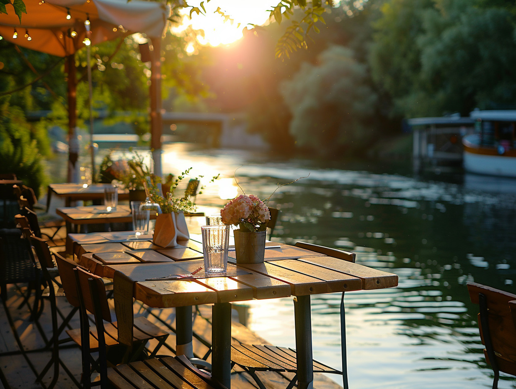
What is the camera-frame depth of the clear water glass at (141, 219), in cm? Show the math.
Edge pixels: (139, 201), (143, 234)
Actual size parallel to the image plane ≈ 18.1 cm
Size in the image = √((143 − 139)² + (234 − 201)²) = 33 px
Focal length ≈ 610 px
Depth = focal length × actual size / size in the image = 610 × 18.1 / 33 = 334.6 cm
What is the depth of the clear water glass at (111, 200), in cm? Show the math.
Edge pixels: (109, 185), (110, 211)
Actual size parallel to the image plane ≈ 18.8 cm
Size in the image = √((110 − 109)² + (211 − 185)²) = 26 px
Depth = focal length × actual size / size in the image = 610 × 18.8 / 26 = 441.1 cm
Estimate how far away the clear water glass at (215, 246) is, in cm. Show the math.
Edge pixels: (215, 225), (215, 273)
Actual size parallel to the image plane ≈ 18.3 cm
Size in the image = 273 − 225 = 48 px
Depth = focal length × actual size / size in the image = 610 × 18.3 / 48 = 232.6 cm
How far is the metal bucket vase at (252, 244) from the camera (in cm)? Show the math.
Edge pixels: (249, 231), (249, 263)
Actual size parallel to the image plane ≈ 13.1 cm
Size in the image = 263 − 231 = 32 px
Depth = focal length × actual size / size in the image = 610 × 13.1 / 32 = 249.7 cm
